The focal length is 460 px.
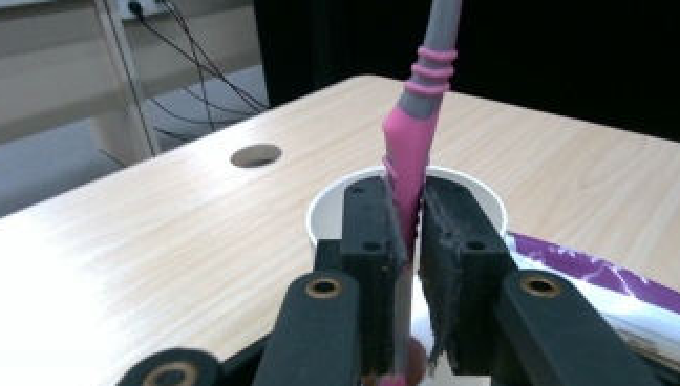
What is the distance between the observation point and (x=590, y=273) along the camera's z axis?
0.771 feet

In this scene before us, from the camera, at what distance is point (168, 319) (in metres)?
0.273

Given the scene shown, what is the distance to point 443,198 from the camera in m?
0.095

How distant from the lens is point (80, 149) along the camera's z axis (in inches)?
86.14

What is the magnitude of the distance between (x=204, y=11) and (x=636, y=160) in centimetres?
161.9

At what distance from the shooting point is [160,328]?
26.8cm

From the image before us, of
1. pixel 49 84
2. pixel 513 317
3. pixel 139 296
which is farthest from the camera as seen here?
pixel 49 84

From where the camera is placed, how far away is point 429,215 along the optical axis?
94 millimetres

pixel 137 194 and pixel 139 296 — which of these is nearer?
pixel 139 296

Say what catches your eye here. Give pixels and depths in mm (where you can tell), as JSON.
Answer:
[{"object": "pink handle", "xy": [406, 156], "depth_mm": 98}, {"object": "cup", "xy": [336, 206]}]

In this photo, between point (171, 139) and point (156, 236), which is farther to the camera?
point (171, 139)

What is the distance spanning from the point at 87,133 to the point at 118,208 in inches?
89.11

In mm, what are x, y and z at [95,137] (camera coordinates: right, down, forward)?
(-1126, -259, 2164)

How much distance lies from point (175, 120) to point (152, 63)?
1.050ft

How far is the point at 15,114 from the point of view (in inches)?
55.69

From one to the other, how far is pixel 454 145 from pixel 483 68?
1.591 ft

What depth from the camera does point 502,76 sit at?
2.712ft

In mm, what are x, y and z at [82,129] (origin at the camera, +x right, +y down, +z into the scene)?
(-1311, -329, 2397)
